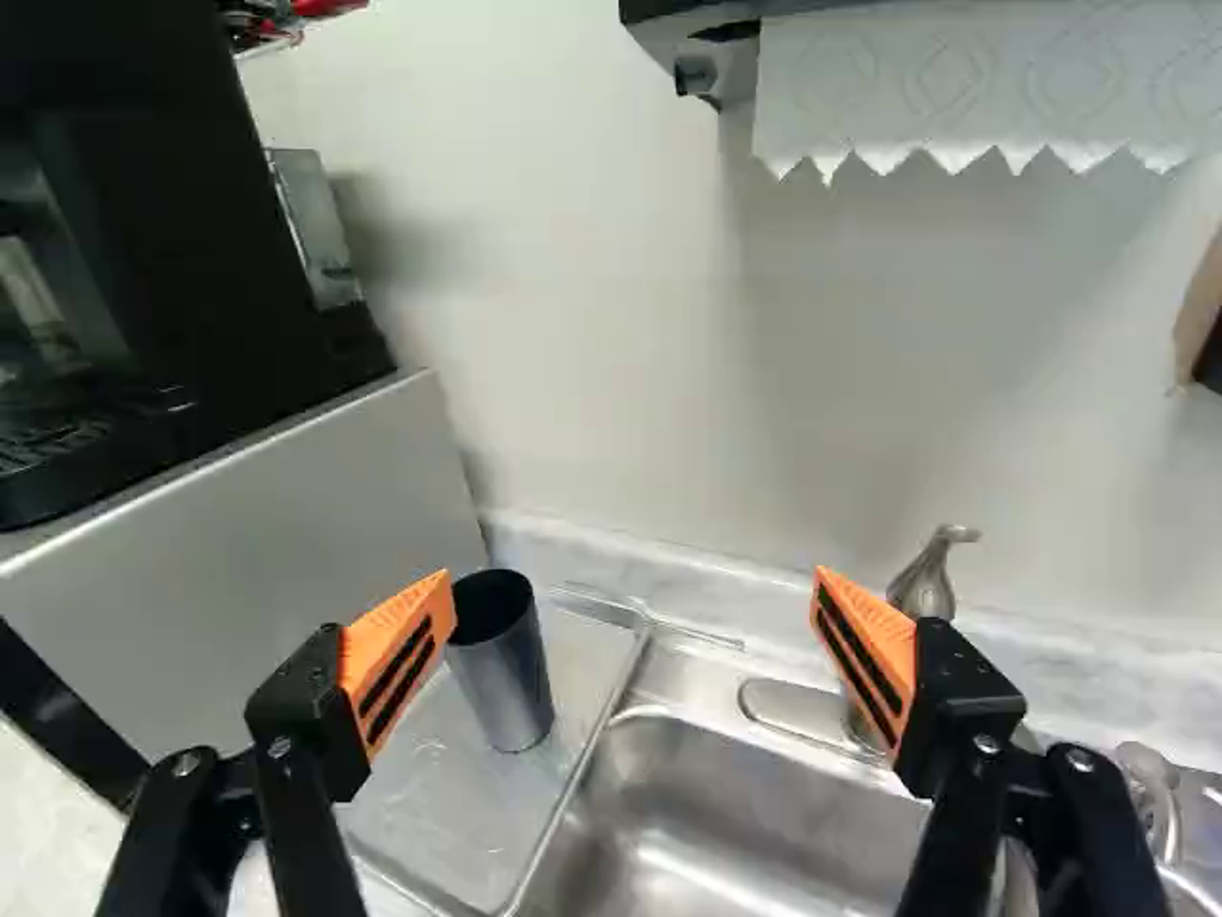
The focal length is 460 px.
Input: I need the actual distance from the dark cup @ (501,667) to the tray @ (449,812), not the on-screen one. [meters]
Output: about 0.157 meters
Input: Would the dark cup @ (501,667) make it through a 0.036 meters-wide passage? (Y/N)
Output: N
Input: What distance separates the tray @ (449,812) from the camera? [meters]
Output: about 0.407 meters
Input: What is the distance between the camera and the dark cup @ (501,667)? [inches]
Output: about 14.9 inches
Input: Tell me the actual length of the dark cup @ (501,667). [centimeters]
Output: about 18.3 centimeters
